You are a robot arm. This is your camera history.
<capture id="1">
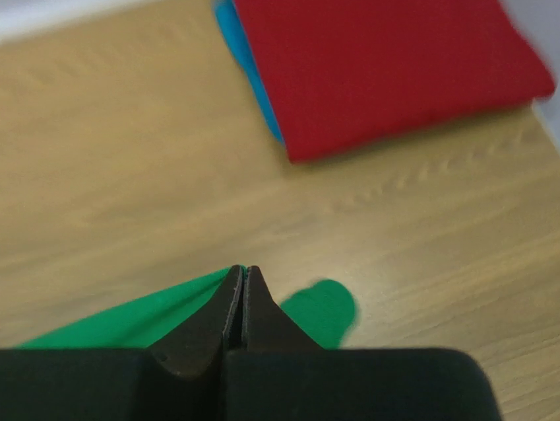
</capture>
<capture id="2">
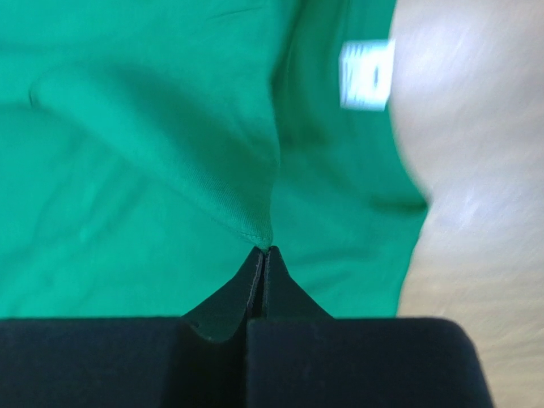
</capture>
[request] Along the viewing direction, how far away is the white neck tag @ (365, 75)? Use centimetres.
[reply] The depth is 22.4 cm.
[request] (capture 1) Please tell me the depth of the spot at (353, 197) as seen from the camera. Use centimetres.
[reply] The spot at (353, 197) sits about 39.9 cm away.
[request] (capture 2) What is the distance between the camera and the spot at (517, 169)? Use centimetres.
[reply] That's 21.8 cm.
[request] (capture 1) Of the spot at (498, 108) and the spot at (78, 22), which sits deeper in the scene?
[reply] The spot at (78, 22) is the more distant one.
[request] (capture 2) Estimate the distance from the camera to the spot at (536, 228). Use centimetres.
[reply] Somewhere near 22.4 cm.
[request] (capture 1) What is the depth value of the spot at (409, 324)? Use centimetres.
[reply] I'd say 36.3 cm.
